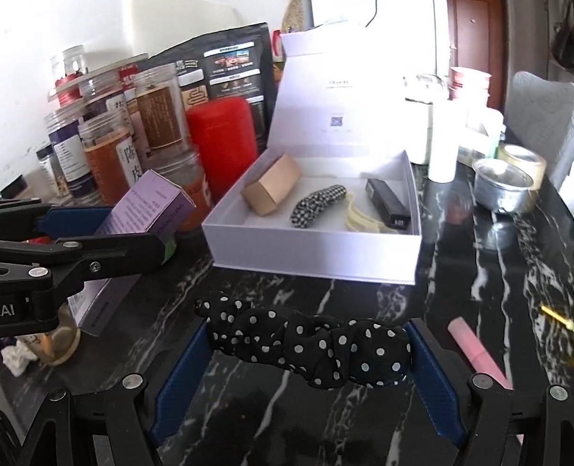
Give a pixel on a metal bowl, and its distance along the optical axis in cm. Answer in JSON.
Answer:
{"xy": [501, 188], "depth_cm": 30.1}

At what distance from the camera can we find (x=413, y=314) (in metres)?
0.24

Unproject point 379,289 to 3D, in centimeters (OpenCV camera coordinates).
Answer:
(8.9, 5.5, 26.9)

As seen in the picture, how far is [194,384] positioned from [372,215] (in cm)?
31.7

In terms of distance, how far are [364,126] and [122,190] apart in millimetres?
353

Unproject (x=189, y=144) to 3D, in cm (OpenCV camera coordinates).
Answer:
(-12.7, -11.4, 34.9)

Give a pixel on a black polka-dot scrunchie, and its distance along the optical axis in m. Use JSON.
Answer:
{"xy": [309, 347], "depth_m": 0.095}

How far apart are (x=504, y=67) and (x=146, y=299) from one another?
4147 mm

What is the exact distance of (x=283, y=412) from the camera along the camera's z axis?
0.18m

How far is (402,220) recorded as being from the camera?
30.0cm

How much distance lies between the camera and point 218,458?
0.519 feet

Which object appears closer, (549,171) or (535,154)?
(535,154)

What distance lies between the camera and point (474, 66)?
267.0 cm

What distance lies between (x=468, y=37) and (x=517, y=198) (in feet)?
12.39

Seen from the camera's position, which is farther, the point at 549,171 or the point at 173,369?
the point at 549,171

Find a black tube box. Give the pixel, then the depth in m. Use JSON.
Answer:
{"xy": [387, 203], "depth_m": 0.322}

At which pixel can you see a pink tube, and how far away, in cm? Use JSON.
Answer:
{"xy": [477, 351], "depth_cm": 18.0}

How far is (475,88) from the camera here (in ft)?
1.38

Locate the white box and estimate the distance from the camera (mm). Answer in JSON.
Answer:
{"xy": [314, 259], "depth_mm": 283}

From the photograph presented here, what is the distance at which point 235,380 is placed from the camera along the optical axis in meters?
0.21

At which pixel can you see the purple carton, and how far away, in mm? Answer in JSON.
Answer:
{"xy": [140, 214], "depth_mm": 135}

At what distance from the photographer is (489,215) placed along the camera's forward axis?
0.33 metres
